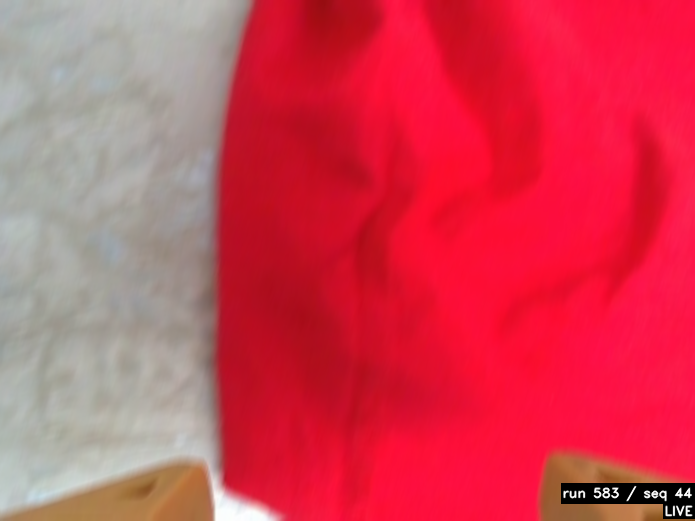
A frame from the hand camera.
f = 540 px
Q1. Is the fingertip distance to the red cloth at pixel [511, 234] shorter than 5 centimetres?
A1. no

